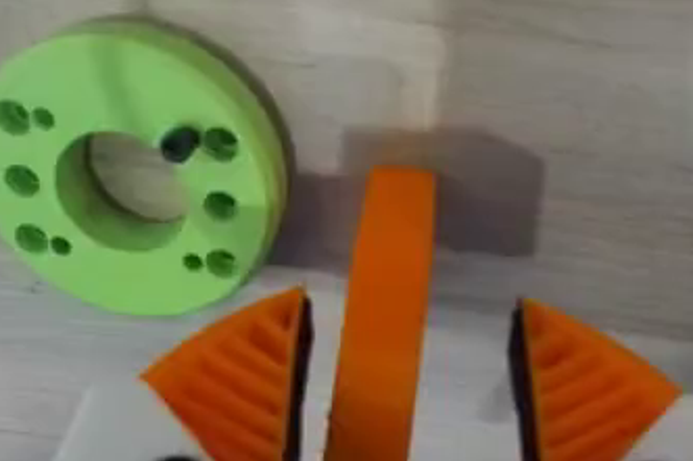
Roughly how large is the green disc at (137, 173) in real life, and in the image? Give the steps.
Real size: about 8.4 cm
Endpoints: (19, 55), (243, 279)
Size in the image = sqrt((243 - 19)^2 + (279 - 55)^2) = 317 px
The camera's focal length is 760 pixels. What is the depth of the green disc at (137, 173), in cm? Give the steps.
Distance = focal length * real size / size in the image = 760 * 8.4 / 317 = 20.1 cm
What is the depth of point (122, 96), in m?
0.20
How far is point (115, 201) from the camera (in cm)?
24.0
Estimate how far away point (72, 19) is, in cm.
21.3
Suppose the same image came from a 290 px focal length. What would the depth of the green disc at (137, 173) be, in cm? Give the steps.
Distance = focal length * real size / size in the image = 290 * 8.4 / 317 = 7.7 cm
